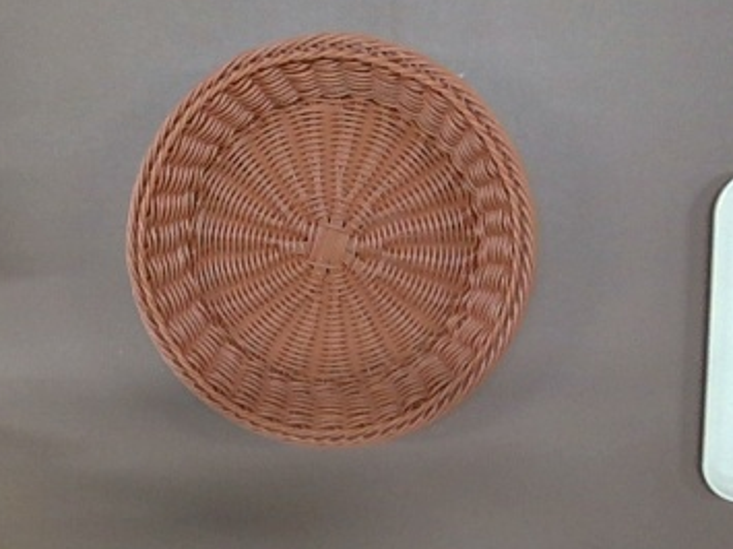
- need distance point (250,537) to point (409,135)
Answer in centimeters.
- ~35.5 cm.
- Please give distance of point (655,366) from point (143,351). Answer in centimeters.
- ~41.3 cm.
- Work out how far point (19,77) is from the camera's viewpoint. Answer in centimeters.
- ~62.4 cm.
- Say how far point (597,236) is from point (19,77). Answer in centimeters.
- ~46.2 cm.
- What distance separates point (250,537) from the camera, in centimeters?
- ~66.1 cm.
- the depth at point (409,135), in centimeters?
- ~61.1 cm.
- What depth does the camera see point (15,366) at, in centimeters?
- ~64.7 cm.
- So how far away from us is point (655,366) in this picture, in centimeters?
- ~64.3 cm.
